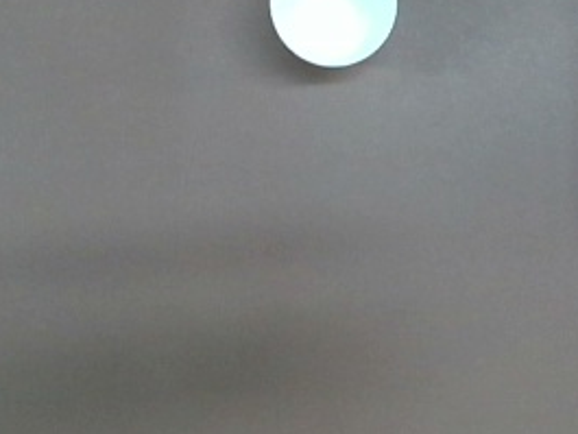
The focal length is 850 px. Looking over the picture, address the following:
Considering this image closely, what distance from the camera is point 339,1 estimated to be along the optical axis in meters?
0.535

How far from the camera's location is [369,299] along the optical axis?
0.601m

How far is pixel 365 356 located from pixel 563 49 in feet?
0.848

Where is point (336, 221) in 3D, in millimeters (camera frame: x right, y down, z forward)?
(35, 3, 598)

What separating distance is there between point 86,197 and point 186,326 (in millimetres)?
115

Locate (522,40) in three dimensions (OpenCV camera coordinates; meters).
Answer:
(0.163, -0.123, 0.572)

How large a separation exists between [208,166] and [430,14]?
7.44 inches

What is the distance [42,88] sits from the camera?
60.7cm

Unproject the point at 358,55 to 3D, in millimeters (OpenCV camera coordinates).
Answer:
(44, -99, 515)

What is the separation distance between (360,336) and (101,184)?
0.213m

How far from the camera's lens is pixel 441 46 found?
1.898ft

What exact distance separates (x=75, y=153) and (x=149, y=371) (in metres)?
0.164

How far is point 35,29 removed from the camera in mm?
603

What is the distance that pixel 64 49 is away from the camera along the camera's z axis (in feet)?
1.979

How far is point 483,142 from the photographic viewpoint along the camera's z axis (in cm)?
58.2

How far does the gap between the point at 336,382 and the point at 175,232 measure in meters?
0.157

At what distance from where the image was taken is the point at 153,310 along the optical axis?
616 mm

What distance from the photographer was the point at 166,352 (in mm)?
619
